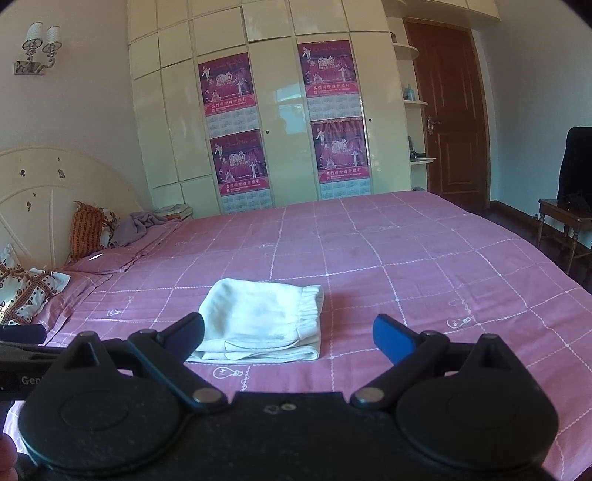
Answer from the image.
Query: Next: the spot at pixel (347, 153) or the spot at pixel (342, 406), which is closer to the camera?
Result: The spot at pixel (342, 406).
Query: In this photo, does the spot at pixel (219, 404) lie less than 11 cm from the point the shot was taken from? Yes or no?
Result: Yes.
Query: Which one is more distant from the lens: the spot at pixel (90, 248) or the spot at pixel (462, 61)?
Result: The spot at pixel (462, 61).
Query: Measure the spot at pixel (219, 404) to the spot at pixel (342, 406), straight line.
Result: 3 cm.
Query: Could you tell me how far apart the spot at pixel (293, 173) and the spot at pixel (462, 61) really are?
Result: 229 cm.
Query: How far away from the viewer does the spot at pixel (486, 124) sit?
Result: 221 cm.
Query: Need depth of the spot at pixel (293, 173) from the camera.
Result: 201 cm.
